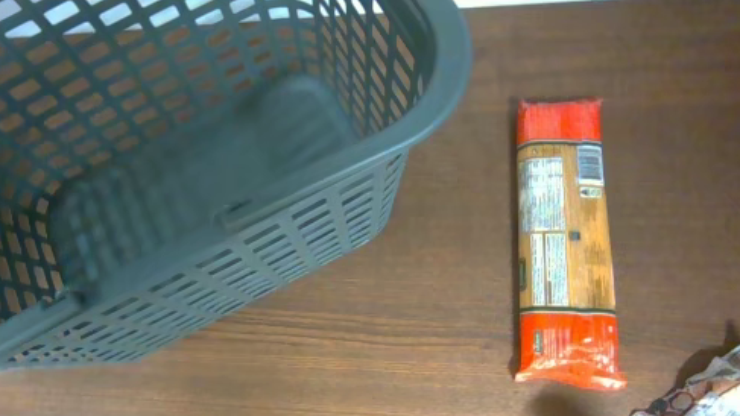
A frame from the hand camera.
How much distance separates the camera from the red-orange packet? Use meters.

About 0.476 metres.

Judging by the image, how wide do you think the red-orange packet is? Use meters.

About 0.087 metres.

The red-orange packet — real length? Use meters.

About 0.298 metres.

